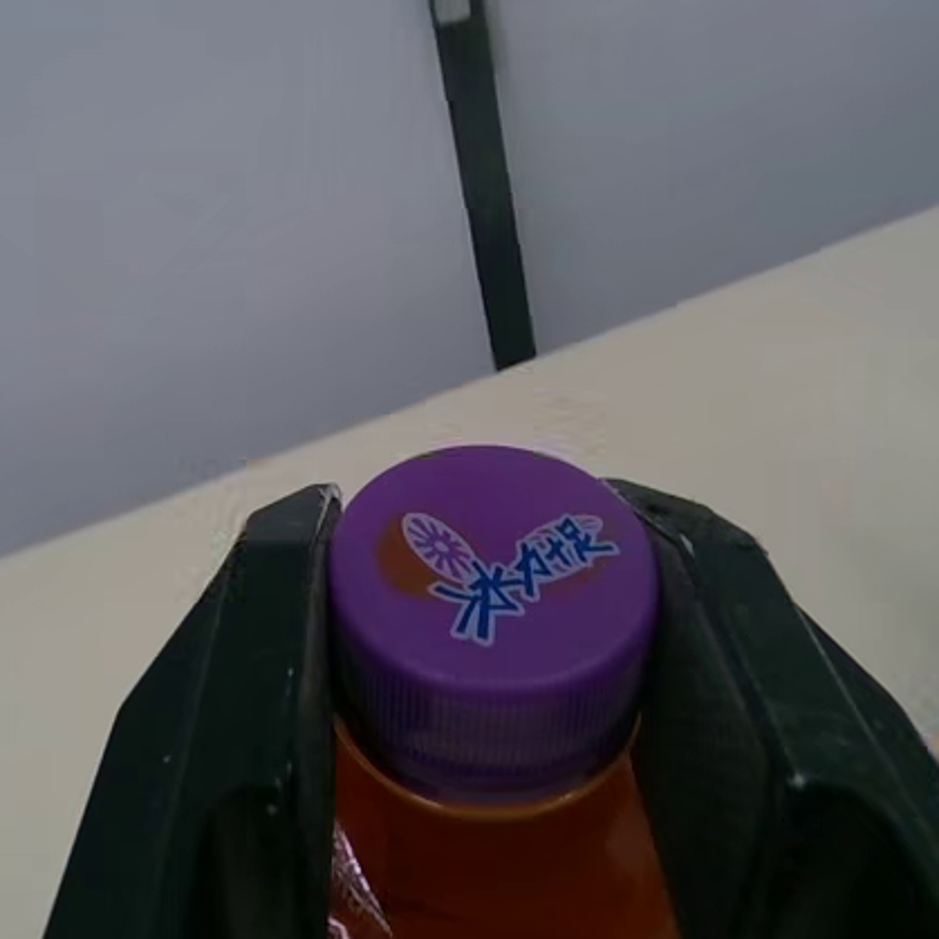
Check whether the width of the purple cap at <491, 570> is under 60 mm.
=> Yes
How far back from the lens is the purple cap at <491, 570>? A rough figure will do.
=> Relative to the camera, the purple cap at <491, 570> sits at a depth of 76 mm.
